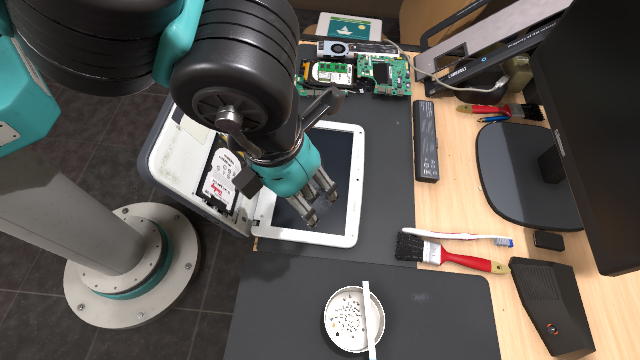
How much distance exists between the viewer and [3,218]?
0.65 meters

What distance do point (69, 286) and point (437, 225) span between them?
1.29m

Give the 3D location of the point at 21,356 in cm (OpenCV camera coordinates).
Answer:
(-101.2, 59.9, 107.2)

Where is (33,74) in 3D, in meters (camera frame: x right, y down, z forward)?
(-0.479, -0.176, 0.528)

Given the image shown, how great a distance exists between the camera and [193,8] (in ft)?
0.55

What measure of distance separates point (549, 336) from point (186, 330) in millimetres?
1099

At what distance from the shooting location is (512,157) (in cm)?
63.3

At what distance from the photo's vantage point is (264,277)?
0.51m

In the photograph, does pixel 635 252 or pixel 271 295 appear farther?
pixel 271 295

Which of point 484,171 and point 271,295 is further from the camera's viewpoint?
point 484,171

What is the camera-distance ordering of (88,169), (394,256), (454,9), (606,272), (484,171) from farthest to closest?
(88,169) > (454,9) > (484,171) > (394,256) > (606,272)

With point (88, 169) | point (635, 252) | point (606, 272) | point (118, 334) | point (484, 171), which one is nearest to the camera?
point (635, 252)

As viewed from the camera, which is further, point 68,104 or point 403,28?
point 68,104

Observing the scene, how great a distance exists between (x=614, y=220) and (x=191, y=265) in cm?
120.7

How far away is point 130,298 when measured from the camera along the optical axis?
1124mm

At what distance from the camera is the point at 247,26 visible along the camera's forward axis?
17.1 cm

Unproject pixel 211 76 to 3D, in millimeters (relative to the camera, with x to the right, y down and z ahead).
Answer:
(-56, -53, 163)

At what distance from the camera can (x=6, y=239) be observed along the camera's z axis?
4.143 feet

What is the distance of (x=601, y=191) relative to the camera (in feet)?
1.32

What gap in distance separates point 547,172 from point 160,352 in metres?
1.26

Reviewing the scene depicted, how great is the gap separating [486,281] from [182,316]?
1.06 meters

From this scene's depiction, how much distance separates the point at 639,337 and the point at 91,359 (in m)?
1.45

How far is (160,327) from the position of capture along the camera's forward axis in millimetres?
1134
